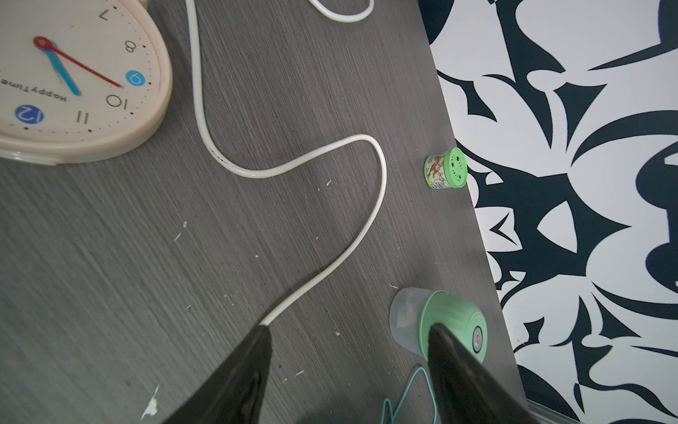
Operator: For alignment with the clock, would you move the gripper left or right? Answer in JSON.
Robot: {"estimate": "left"}
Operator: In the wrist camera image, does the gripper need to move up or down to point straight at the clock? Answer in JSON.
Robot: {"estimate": "up"}
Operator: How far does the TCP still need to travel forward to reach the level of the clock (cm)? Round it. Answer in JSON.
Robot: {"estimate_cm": 11}
